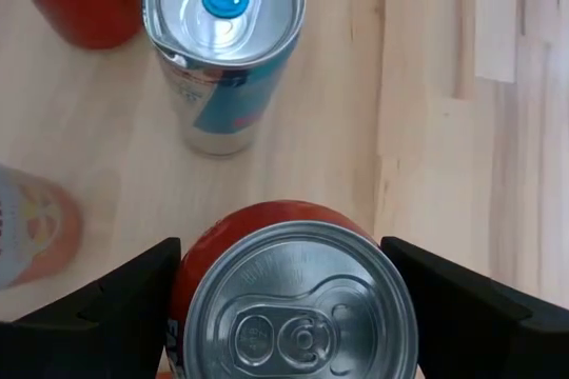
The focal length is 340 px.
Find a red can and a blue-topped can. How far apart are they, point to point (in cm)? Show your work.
Red can: at (290, 283), depth ~ 7.8 cm
Blue-topped can: at (224, 40), depth ~ 10.9 cm
Gap in the image plane ~ 7.1 cm
Depth gap = 10.9 - 7.8 = 3.1 cm
Distance = sqrt(gap in the image plane**2 + depth gap**2) = sqrt(7.1**2 + 3.1**2) = 7.7 cm
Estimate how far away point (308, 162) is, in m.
0.290
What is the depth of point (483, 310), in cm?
6.4
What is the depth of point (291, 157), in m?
0.289
